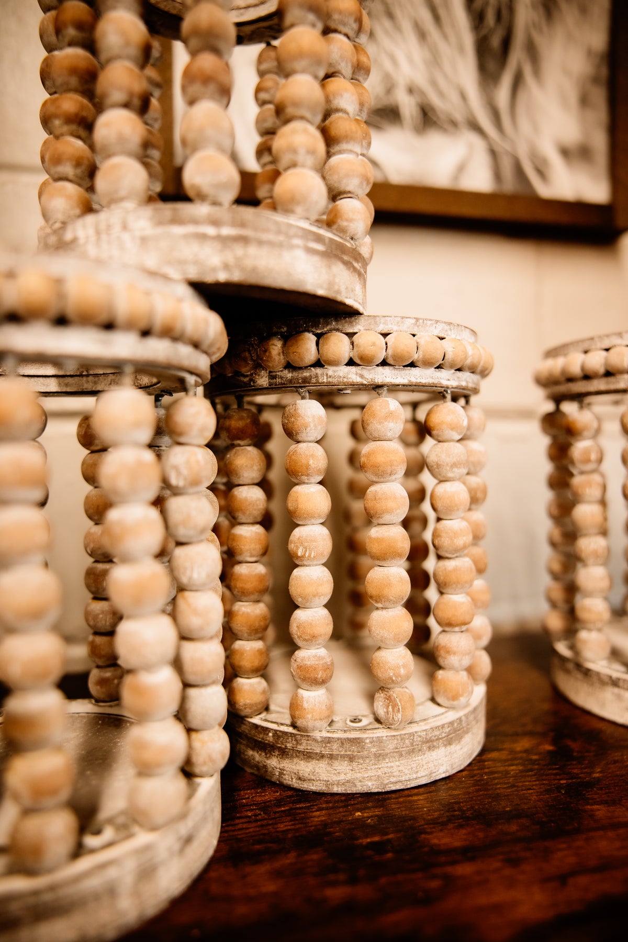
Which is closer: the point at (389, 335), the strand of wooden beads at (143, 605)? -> the strand of wooden beads at (143, 605)
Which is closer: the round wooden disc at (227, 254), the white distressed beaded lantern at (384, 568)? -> the round wooden disc
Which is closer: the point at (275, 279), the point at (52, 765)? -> the point at (52, 765)
